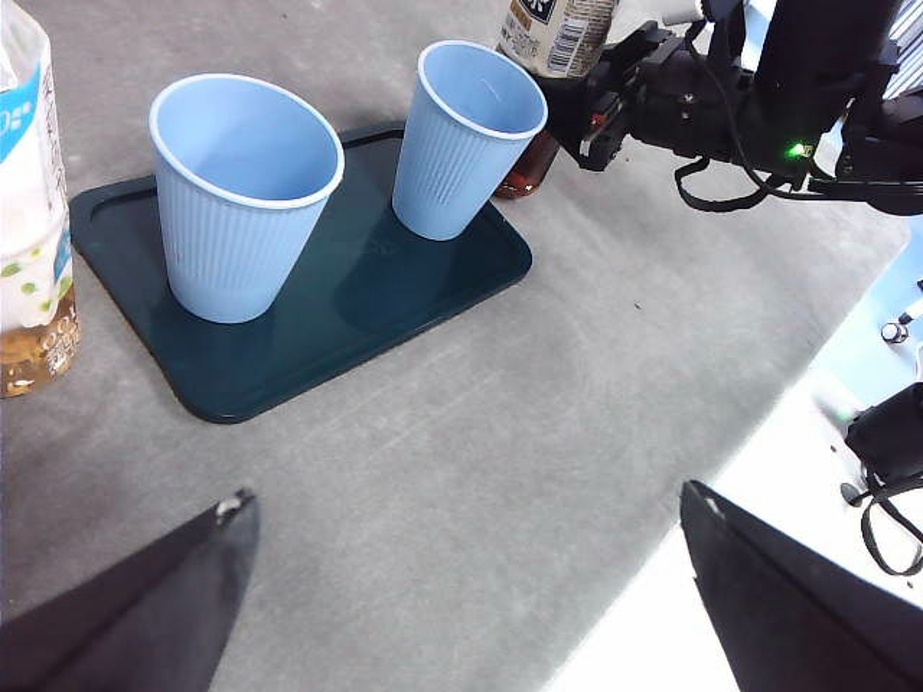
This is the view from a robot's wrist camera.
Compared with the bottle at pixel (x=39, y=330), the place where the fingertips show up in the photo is lower.
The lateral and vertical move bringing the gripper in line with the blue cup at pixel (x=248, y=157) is 0.12 m to the left and 0.04 m up.
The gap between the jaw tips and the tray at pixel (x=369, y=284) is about 0.31 m.
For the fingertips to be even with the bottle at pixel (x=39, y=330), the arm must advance 0.16 m.
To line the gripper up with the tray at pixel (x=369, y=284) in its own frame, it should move 0.07 m to the left and 0.04 m down.
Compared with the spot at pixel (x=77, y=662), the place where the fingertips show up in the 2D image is higher.
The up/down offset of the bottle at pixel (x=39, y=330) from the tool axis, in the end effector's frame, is 0.02 m down.
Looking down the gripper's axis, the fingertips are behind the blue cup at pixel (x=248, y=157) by 0.25 m.
